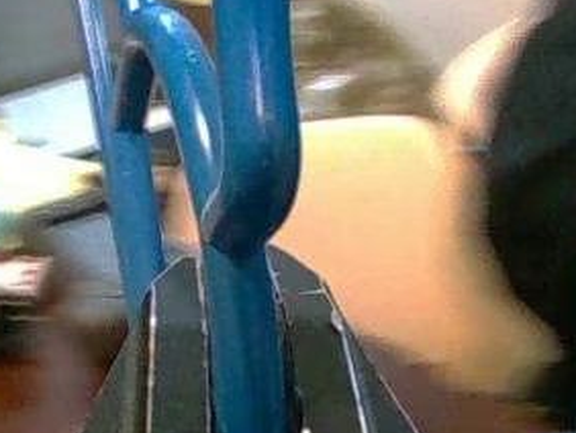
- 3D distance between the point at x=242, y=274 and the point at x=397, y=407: 0.019 m
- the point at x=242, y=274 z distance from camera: 0.075 m
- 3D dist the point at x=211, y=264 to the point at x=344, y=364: 0.016 m
